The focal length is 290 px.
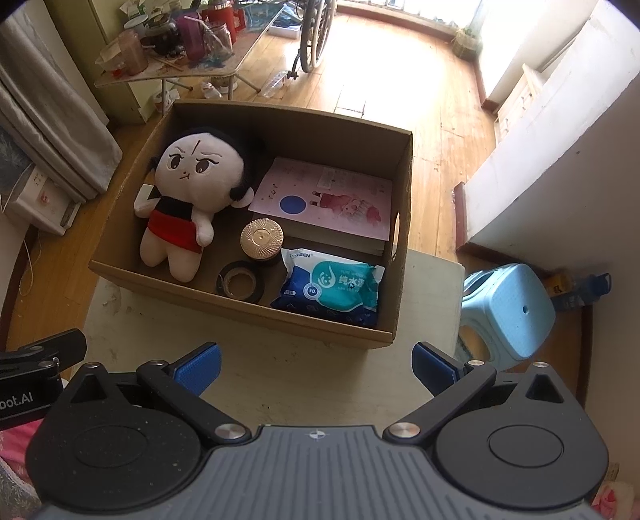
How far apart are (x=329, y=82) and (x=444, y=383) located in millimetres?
1511

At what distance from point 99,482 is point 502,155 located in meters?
1.071

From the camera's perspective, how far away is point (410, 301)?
0.405m

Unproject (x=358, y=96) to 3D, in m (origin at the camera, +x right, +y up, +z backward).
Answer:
(0.197, 0.854, -1.224)

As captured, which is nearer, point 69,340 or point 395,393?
point 69,340

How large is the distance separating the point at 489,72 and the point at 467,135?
0.546 m

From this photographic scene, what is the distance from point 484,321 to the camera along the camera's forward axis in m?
0.696

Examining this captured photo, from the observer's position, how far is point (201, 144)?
1.121ft

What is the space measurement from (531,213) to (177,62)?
113.3cm

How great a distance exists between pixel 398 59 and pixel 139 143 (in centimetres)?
145.6

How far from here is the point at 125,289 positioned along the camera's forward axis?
0.391m

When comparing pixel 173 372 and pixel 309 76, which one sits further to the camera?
pixel 309 76

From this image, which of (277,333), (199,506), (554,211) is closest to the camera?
(199,506)

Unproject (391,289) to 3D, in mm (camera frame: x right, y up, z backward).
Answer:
(84, -12, -329)

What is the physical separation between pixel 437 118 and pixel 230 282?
1338 mm

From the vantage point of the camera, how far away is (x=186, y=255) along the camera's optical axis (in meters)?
0.364

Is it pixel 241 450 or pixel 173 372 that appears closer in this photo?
pixel 241 450

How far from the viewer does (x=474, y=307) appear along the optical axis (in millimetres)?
725

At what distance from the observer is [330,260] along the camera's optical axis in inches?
14.01

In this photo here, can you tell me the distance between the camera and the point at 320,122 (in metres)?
0.362

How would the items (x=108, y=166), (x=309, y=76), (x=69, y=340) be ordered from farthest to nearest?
(x=309, y=76) → (x=108, y=166) → (x=69, y=340)

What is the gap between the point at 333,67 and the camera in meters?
1.282

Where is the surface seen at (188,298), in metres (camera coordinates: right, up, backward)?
(-0.130, -0.020, -0.288)
